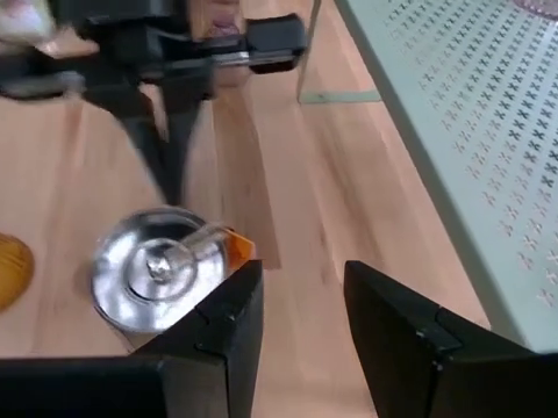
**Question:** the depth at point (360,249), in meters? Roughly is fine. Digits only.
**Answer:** 0.33

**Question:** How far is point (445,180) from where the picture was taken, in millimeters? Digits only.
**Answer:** 180

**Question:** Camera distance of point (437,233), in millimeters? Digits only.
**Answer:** 353

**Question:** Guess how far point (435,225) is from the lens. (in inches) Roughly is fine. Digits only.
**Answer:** 14

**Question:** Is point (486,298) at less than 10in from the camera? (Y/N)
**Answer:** Y.

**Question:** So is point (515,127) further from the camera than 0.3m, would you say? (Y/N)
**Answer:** N.

